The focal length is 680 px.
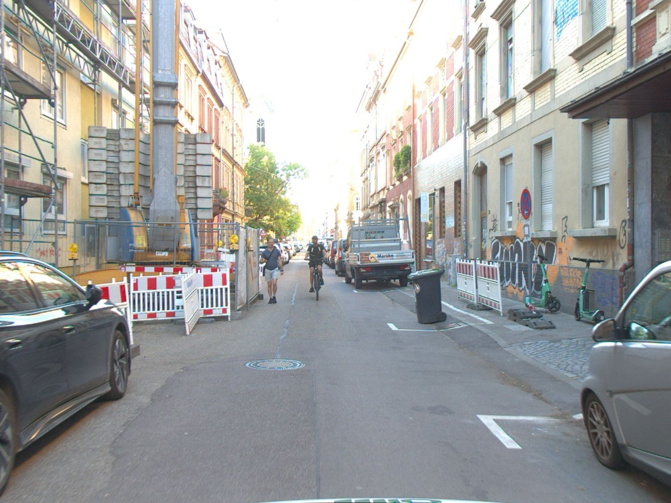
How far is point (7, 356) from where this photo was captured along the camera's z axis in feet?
14.9

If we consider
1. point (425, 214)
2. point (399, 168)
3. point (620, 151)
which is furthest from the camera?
point (399, 168)

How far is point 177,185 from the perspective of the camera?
18.1 meters

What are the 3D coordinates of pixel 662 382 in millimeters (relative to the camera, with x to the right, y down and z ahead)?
(1949, 746, 3995)

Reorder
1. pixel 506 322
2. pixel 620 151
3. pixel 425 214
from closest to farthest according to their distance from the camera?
pixel 620 151 < pixel 506 322 < pixel 425 214

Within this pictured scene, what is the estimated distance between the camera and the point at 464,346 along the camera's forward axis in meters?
11.1

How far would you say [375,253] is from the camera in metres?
24.1

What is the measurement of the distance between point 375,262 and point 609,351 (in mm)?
19281

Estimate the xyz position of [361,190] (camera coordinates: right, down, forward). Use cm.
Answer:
(264, -587, 6880)

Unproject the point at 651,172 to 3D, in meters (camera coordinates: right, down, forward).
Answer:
(5.14, -1.23, 10.87)

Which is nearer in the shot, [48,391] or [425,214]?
[48,391]

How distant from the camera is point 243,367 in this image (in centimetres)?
851

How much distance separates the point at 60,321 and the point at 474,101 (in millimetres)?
19251

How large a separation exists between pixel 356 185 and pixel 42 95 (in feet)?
188

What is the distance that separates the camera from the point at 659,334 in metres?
4.39

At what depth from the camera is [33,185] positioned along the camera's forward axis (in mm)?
13540

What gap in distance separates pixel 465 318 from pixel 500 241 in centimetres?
613

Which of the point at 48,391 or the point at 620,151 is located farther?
the point at 620,151

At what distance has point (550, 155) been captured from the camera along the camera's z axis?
632 inches

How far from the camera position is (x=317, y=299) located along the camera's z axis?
63.6 feet

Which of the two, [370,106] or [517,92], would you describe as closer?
[517,92]

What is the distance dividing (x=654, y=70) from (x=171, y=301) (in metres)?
14.3

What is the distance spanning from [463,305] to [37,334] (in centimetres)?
1298
